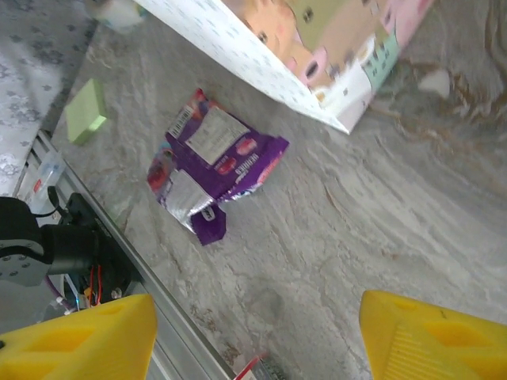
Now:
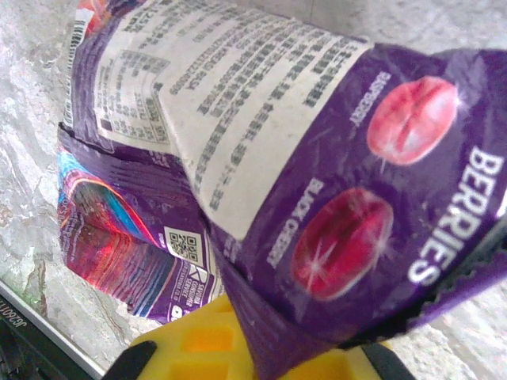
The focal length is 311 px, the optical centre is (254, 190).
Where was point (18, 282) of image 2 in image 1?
[115, 213]
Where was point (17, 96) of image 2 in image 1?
[151, 128]
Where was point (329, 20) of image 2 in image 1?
[264, 127]
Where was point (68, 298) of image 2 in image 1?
[139, 222]
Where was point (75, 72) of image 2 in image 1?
[186, 126]
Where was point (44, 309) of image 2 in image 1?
[124, 228]
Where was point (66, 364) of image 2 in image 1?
[126, 257]
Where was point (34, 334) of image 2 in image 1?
[114, 241]
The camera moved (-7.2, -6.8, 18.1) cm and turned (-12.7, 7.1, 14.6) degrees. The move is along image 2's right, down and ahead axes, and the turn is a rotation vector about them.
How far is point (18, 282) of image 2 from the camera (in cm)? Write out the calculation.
Same point in image 1: (115, 213)
Lens distortion: small
Without the rotation = (115, 213) rotated by (12.7, -7.1, -14.6) degrees = (69, 185)
Disparity in y = 185 - 282 = -97 px
Pixels from centre = 185 - 190 = -5 px
Depth = (focal length × move down - pixels from centre × move ahead) / disparity = (311 × (-6.8) - (-5) × 18.1) / (-97) = (-2114.8 - (-90.5)) / (-97) = -2024.3 / (-97) = 20.9 cm
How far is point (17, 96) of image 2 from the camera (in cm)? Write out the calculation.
Same point in image 1: (151, 128)
Lens distortion: small
Without the rotation = (151, 128) rotated by (12.7, -7.1, -14.6) degrees = (74, 84)
Disparity in x = 74 - 17 = 57 px
Pixels from centre = 74 - 254 = -180 px
Depth = (focal length × move right - pixels from centre × move ahead) / disparity = (311 × (-7.2) - (-180) × 18.1) / 57 = (-2239.2 - (-3258)) / 57 = 1018.8 / 57 = 17.9 cm
